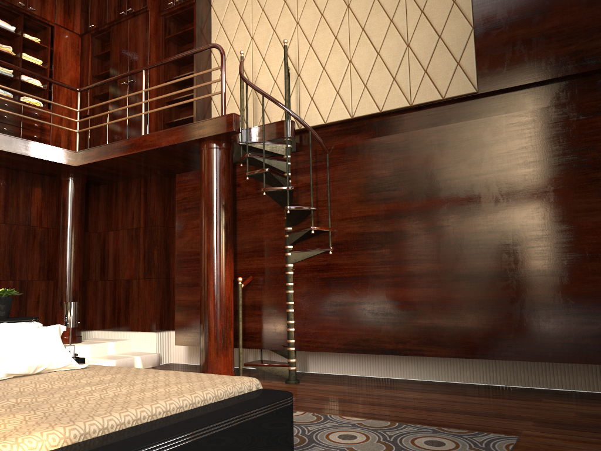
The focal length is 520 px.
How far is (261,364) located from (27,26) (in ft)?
16.9

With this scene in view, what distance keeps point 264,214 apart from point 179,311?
141 centimetres

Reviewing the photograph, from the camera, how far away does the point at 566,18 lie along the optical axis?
4248 mm

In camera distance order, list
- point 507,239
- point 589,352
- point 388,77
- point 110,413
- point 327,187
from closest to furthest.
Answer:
point 110,413 < point 589,352 < point 507,239 < point 327,187 < point 388,77

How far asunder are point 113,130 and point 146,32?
4.02 feet

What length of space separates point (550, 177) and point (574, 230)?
1.32ft

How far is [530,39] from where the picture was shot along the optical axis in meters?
4.38

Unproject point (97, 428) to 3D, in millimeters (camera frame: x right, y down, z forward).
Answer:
(-691, 691, 1768)

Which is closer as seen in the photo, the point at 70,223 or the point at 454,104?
the point at 454,104

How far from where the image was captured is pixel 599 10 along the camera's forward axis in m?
4.13

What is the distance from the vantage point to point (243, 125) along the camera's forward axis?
16.7ft

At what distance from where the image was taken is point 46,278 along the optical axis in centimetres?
597

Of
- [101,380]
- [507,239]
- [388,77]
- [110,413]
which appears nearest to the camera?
[110,413]

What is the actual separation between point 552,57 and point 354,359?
10.3 ft

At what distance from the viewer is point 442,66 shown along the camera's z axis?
4714 millimetres

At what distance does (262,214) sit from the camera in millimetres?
4911

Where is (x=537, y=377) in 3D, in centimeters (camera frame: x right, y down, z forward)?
(186, 120, 409)

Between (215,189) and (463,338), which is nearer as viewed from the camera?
(463,338)

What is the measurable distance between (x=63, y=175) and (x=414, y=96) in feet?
13.0

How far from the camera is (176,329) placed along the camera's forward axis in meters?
5.33

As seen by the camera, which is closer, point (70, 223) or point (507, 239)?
point (507, 239)

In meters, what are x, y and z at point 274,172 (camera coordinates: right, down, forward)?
(-0.23, -0.46, 4.50)

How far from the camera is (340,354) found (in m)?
4.99
